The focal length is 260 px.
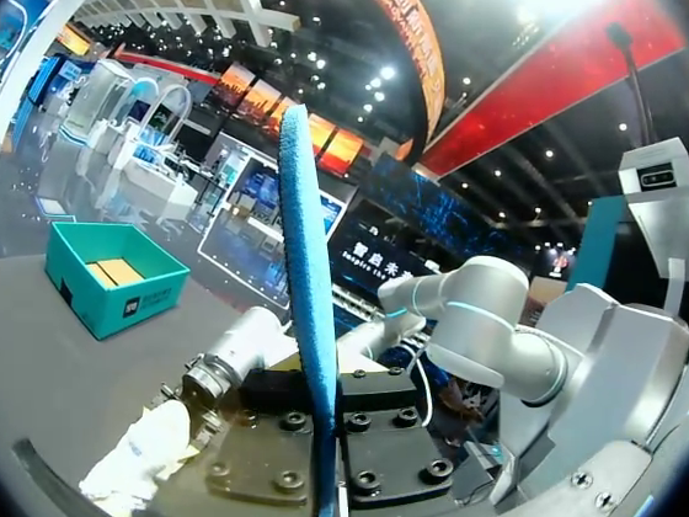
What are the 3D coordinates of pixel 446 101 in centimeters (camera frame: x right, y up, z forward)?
(212.3, 321.8, 438.1)

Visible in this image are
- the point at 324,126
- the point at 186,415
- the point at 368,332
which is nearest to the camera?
the point at 186,415

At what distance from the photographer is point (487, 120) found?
3.591 m

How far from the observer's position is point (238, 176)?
219.75 inches

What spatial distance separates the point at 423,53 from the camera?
3115mm

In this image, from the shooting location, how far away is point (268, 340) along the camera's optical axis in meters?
0.521

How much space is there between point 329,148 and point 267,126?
1.636 m

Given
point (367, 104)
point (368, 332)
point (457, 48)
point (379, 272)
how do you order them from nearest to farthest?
point (368, 332), point (379, 272), point (457, 48), point (367, 104)

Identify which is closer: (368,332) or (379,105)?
(368,332)

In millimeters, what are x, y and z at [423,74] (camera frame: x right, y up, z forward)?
(1372, 3103, 3465)

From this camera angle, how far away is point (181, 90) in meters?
4.015

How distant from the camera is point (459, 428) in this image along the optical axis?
2.356 meters

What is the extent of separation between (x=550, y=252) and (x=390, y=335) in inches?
323.81

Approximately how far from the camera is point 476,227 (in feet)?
8.400

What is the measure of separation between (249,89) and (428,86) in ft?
14.473

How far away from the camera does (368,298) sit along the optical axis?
96.29 inches

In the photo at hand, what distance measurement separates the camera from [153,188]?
155.38 inches

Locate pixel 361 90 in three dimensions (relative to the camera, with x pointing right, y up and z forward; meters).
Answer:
(0.386, 3.700, 4.892)

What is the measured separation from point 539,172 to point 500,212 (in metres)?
2.067

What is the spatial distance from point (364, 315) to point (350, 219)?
36.41 inches

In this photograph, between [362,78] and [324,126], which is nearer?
[362,78]

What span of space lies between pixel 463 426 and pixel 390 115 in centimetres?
593.4

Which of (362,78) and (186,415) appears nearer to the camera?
(186,415)
